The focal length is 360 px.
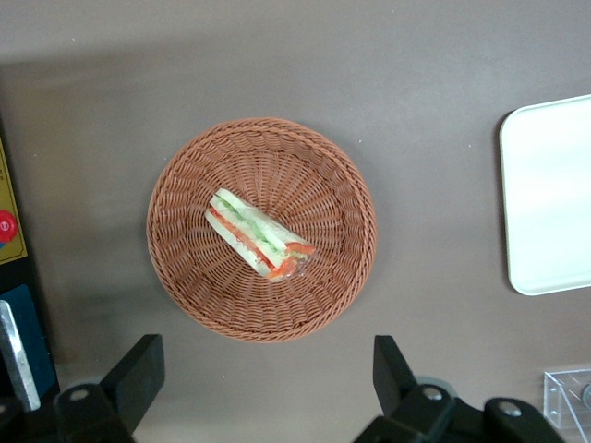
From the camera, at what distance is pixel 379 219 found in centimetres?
50.8

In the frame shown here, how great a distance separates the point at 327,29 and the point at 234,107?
0.511 feet

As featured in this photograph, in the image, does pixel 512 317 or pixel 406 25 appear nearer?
pixel 406 25

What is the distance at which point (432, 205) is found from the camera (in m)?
0.50

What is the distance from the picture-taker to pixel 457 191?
0.50 m

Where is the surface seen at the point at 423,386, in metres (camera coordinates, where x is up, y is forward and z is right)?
(-0.049, 0.109, 0.038)

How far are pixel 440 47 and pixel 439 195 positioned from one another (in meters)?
0.19

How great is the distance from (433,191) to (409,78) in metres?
0.15

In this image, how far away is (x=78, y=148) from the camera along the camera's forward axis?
0.49m

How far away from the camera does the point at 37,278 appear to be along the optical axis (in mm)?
531

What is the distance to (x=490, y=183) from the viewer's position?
0.49 metres

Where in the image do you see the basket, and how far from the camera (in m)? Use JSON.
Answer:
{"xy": [185, 287], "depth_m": 0.490}

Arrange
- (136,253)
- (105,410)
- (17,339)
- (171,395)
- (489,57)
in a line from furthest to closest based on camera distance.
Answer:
1. (171,395)
2. (136,253)
3. (489,57)
4. (17,339)
5. (105,410)

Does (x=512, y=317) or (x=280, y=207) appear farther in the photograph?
(x=512, y=317)

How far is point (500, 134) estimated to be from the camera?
475 mm

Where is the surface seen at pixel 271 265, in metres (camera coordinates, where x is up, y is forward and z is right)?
(-0.043, 0.394, -0.029)

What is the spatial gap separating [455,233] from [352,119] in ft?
0.72

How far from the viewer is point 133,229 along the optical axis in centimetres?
51.5
